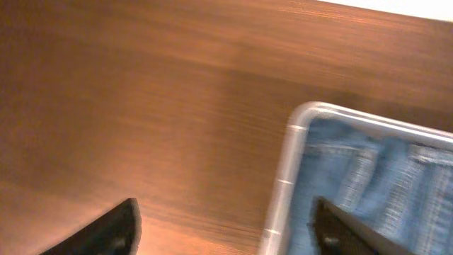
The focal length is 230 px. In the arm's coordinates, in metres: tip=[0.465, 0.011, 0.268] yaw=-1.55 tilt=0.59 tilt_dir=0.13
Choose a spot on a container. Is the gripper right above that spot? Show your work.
Container: at (375, 125)
Spot straight below the gripper: (239, 171)
Offset right in the picture ≈ 0.139 m
Offset up in the picture ≈ 0.055 m
Picture right, in the arm's axes = (cos(yaw), sin(yaw)) = (cos(-1.55), sin(-1.55)) = (0.021, -1.000)
Picture up, in the arm's axes = (-sin(yaw), cos(yaw)) = (1.000, 0.021)
Move = offset right × picture right + offset up × picture up = 0.139 × (0.021, -1.000) + 0.055 × (1.000, 0.021) = (0.058, -0.138) m
New position = tip + move = (0.465, 0.011) + (0.058, -0.138) = (0.523, -0.127) m
Distance to move = √(0.058² + (-0.138)²) = 0.150 m
Lined up (within 0.02 m)? 0.150 ≥ 0.02, so no
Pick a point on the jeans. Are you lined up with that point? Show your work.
Jeans: at (383, 177)
Spot straight below the gripper: (239, 171)
Offset right in the picture ≈ 0.147 m
Offset up in the picture ≈ 0.003 m
Picture right, in the arm's axes = (cos(yaw), sin(yaw)) = (cos(-1.55), sin(-1.55)) = (0.021, -1.000)
Picture up, in the arm's axes = (-sin(yaw), cos(yaw)) = (1.000, 0.021)
Move = offset right × picture right + offset up × picture up = 0.147 × (0.021, -1.000) + 0.003 × (1.000, 0.021) = (0.006, -0.147) m
New position = tip + move = (0.465, 0.011) + (0.006, -0.147) = (0.471, -0.136) m
Distance to move = √(0.006² + (-0.147)²) = 0.147 m
Lined up (within 0.02 m)? 0.147 ≥ 0.02, so no
